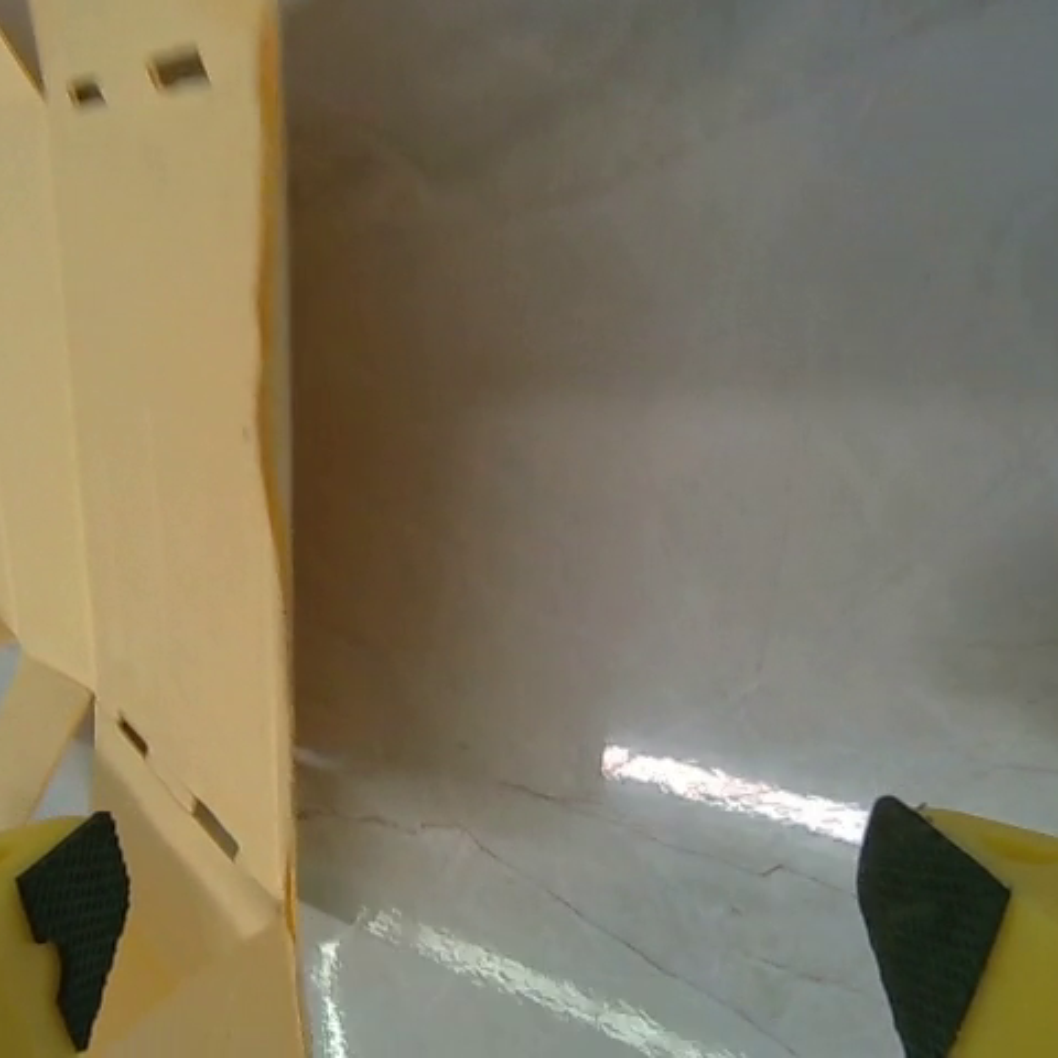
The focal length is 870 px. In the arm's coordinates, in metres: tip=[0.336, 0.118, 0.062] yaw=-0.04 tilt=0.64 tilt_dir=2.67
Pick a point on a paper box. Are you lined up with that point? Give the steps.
Paper box: at (36, 342)
Spot straight below the gripper: (669, 704)
Offset right in the image ~ -0.167 m
Offset up in the image ~ 0.056 m
Image right, in the arm's axes = (cos(yaw), sin(yaw)) = (cos(-0.04), sin(-0.04)) = (0.999, -0.040)
Image up, in the arm's axes = (-sin(yaw), cos(yaw)) = (0.040, 0.999)
Move = offset right * image right + offset up * image up = -0.167 * (0.999, -0.040) + 0.056 * (0.040, 0.999) = (-0.165, 0.063) m
Target = tip + move = (0.336, 0.118) + (-0.165, 0.063) = (0.171, 0.181) m
Distance to move = sqrt((-0.165)**2 + 0.063**2) = 0.177 m
Lined up (within 0.02 m)? 0.177 >= 0.02, so no
